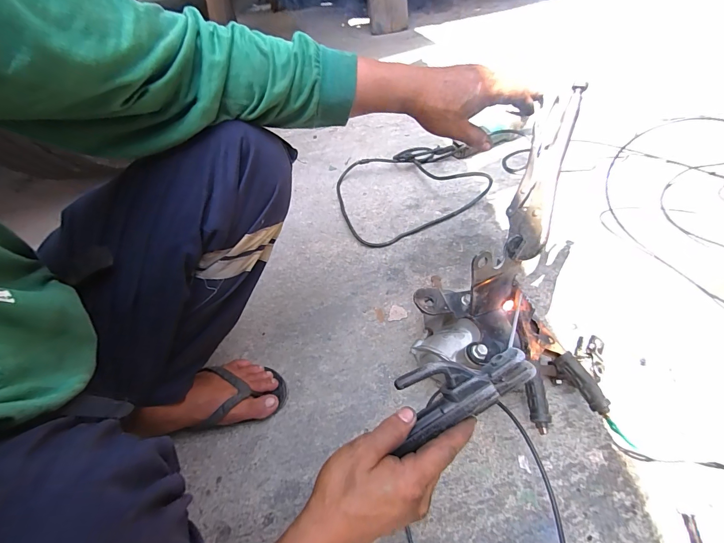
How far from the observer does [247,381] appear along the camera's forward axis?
53.0cm

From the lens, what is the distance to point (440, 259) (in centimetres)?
71.4

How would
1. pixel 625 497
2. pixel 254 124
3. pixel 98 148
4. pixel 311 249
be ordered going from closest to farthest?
pixel 98 148 → pixel 254 124 → pixel 625 497 → pixel 311 249

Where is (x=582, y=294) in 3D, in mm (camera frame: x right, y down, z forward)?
(403, 41, 620)

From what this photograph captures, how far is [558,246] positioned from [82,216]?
2.572 ft

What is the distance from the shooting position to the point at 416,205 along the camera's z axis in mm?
855

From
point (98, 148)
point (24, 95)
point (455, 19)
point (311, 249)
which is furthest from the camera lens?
point (455, 19)

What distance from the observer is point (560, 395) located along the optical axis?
497mm

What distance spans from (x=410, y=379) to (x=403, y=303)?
33.8 cm

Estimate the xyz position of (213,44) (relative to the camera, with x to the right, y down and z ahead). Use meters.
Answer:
(-0.132, -0.202, 0.300)

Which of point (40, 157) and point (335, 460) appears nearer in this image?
point (335, 460)

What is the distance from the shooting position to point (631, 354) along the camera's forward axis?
0.530m

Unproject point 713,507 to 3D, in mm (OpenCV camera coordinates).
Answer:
(410, 275, 397)

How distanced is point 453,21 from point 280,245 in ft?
7.663

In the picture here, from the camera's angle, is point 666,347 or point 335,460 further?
point 666,347

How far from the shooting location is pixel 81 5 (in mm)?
222

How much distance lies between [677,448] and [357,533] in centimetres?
45.1

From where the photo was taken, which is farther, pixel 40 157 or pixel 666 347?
pixel 40 157

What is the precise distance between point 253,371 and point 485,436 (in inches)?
14.23

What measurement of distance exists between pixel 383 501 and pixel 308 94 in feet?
1.192

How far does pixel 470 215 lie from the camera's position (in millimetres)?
804

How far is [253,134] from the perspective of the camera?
339 millimetres

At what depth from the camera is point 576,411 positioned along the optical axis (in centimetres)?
48.2
